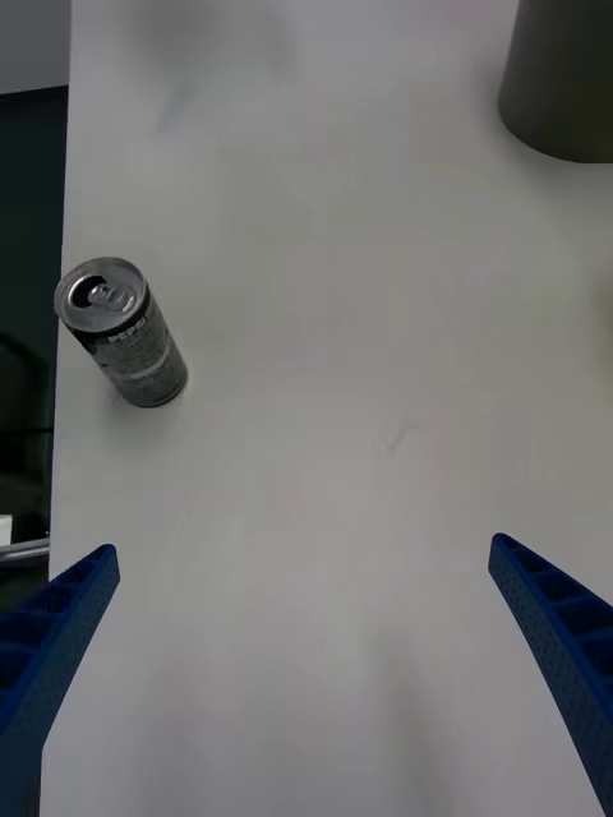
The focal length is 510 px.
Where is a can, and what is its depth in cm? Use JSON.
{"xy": [111, 310], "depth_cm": 27.3}
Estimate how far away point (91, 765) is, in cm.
26.0
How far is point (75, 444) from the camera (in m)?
0.34
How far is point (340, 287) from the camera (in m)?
0.40
